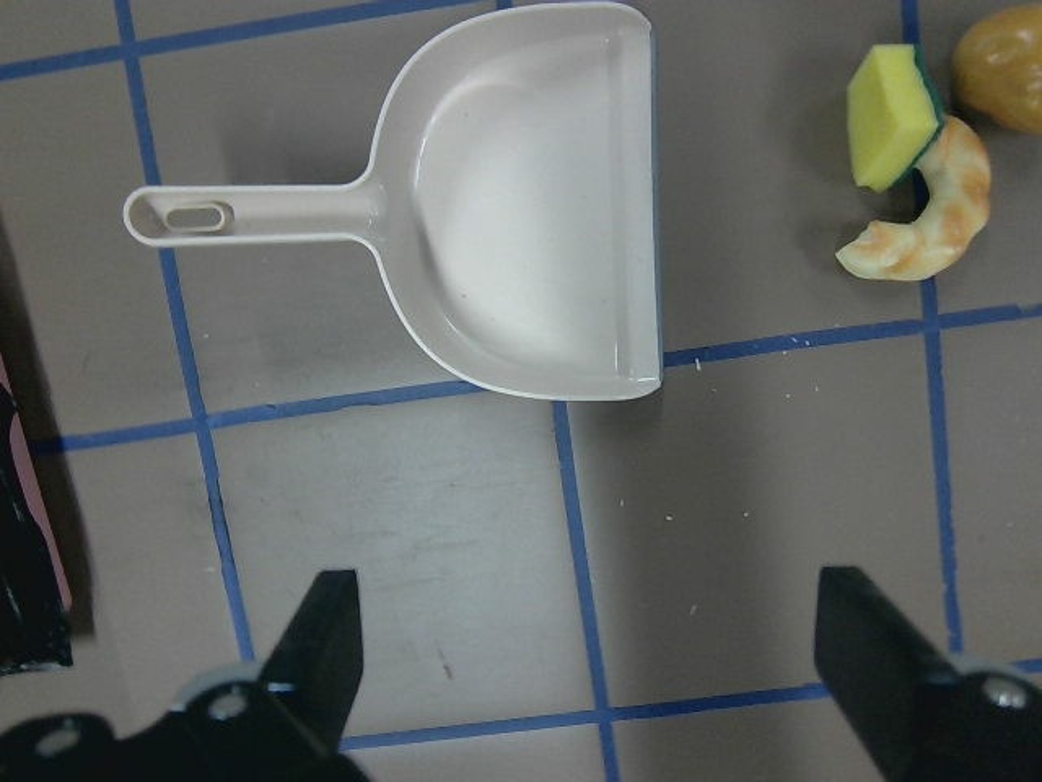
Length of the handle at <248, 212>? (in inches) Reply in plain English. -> In the real world, the longest dimension of the handle at <248, 212> is about 5.2 inches.
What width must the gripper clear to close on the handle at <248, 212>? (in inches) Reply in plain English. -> For the handle at <248, 212>, the width is 1.2 inches.
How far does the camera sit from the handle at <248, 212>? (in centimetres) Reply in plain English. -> The distance between the lens and the handle at <248, 212> is 41.7 centimetres.
